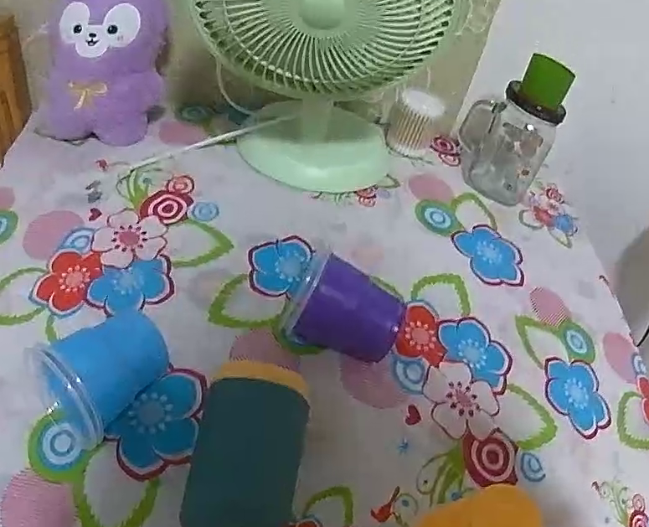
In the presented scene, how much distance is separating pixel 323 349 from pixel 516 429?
0.576ft

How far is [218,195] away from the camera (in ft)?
1.693

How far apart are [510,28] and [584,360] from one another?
0.422m

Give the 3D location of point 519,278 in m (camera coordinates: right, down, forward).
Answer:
(0.209, 0.007, 0.527)

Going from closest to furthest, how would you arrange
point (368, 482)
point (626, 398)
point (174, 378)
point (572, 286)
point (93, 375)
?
point (93, 375)
point (368, 482)
point (174, 378)
point (626, 398)
point (572, 286)

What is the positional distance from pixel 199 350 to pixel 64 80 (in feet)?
1.162

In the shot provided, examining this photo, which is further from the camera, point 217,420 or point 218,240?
point 218,240

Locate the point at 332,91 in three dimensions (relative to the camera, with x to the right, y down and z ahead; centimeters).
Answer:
(1.0, -16.2, 46.2)

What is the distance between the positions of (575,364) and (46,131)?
0.639 metres

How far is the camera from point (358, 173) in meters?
0.568

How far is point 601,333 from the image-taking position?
1.659ft

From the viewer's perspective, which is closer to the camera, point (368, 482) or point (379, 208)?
point (368, 482)

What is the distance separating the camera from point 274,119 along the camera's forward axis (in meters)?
0.590

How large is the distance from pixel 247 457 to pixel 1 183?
0.423m

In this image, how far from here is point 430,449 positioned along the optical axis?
0.365 m

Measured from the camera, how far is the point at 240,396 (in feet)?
0.992

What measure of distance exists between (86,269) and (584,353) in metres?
0.485

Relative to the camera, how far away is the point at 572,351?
0.473m

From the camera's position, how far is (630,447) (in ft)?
1.341

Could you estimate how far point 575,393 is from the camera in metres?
0.436

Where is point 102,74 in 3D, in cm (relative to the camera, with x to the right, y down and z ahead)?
(-22.5, -21.7, 49.2)

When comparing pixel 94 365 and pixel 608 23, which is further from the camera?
pixel 608 23

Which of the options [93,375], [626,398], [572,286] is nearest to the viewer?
[93,375]
